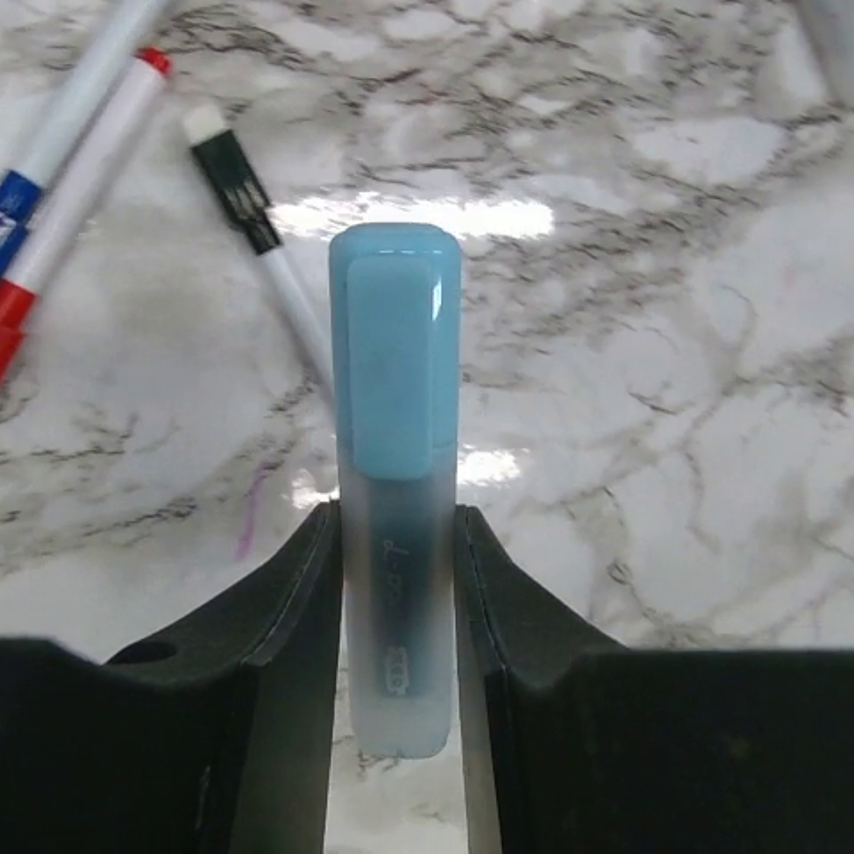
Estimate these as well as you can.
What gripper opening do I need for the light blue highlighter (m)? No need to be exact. 0.02
